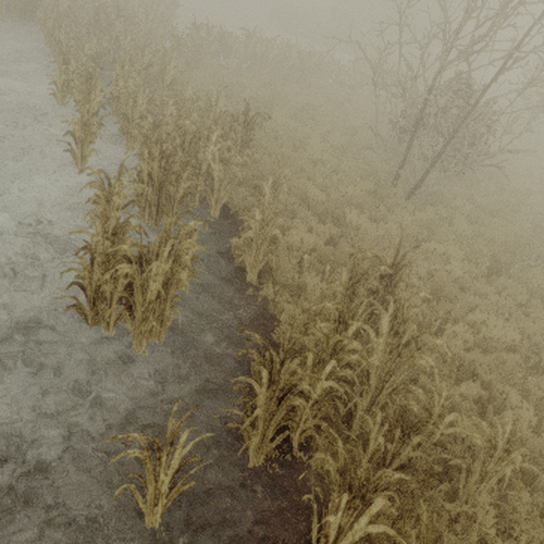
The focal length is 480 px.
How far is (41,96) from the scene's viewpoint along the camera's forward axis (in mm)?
13056

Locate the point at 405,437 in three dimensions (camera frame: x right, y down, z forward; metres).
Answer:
(1.34, 1.59, 5.07)

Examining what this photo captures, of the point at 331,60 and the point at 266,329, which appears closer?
the point at 266,329

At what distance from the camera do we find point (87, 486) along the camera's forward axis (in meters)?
5.08

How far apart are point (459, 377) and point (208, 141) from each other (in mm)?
6023

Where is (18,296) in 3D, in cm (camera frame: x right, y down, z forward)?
(-349, 27, 688)

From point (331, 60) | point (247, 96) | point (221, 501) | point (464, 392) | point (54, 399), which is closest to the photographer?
point (221, 501)

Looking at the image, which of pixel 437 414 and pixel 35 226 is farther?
pixel 35 226

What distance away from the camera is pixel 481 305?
27.9 feet

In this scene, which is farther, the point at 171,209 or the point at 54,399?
the point at 171,209

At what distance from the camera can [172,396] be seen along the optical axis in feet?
20.1

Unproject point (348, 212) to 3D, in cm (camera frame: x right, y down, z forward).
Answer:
(166, -133, 1013)

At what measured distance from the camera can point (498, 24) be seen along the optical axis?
30.9 ft

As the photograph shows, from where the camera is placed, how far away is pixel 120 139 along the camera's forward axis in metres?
11.9

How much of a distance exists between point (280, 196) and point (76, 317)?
157 inches

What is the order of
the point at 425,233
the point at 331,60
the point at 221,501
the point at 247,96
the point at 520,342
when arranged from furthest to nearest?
the point at 331,60
the point at 247,96
the point at 425,233
the point at 520,342
the point at 221,501

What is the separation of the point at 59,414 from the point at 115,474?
97cm

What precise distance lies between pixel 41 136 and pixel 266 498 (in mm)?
9550

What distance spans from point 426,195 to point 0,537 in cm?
1143

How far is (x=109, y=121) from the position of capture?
12.7 meters

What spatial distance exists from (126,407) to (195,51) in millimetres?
17896

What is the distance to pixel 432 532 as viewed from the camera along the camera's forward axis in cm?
539

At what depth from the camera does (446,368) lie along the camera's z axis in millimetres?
7191
